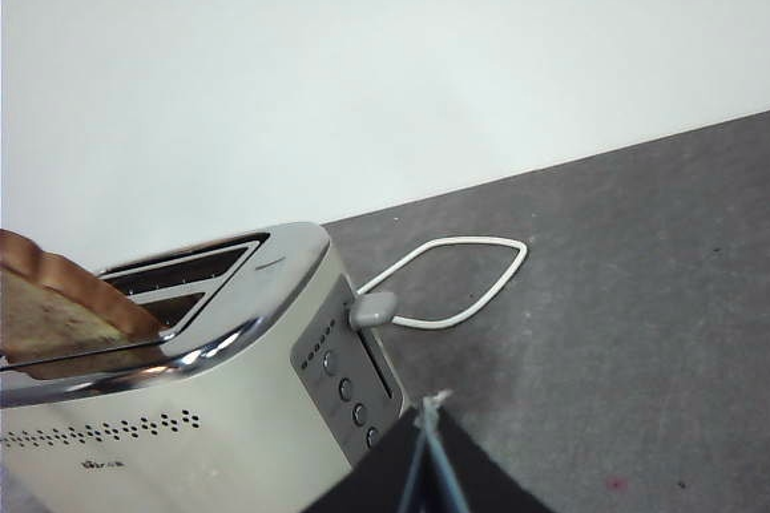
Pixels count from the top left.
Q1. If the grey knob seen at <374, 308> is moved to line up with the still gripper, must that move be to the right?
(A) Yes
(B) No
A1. A

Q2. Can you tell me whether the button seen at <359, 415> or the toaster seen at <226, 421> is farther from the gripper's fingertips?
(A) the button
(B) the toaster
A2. A

